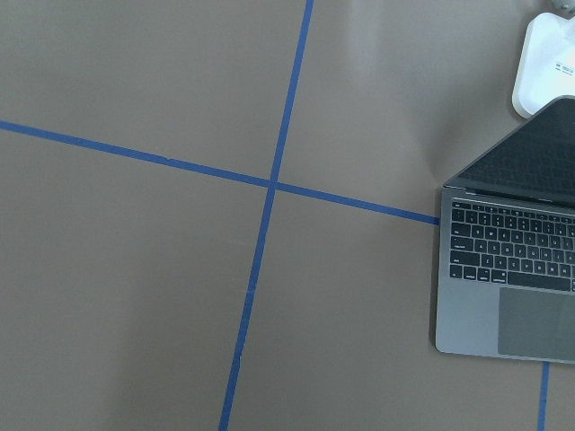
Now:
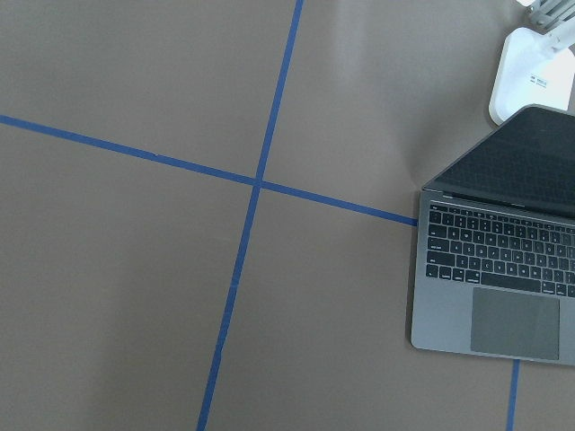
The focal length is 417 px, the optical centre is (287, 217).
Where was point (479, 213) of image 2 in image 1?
[504, 209]
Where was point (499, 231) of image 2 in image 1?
[525, 228]
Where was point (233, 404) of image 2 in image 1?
[253, 413]
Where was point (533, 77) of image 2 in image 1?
[558, 65]
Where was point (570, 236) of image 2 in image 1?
out of view
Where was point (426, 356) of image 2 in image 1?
[451, 360]
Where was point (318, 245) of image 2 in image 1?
[336, 247]
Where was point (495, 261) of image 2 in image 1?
[522, 260]
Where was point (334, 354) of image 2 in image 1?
[356, 359]
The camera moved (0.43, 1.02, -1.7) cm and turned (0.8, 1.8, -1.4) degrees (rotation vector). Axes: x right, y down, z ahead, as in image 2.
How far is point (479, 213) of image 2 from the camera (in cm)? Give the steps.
Same point in image 1: (504, 209)
Lens distortion: small
Corrected for the turn = (504, 209) rotated by (-0.8, -1.8, 1.4) degrees = (488, 220)
Shift in x = 488 − 479 = 9 px, too small to triangulate
Depth ≈ 59.0 cm
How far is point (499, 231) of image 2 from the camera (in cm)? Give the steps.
Same point in image 1: (525, 228)
Lens distortion: small
Corrected for the turn = (525, 228) rotated by (-0.8, -1.8, 1.4) degrees = (508, 239)
Shift in x = 508 − 499 = 9 px, too small to triangulate
Depth ≈ 59.0 cm
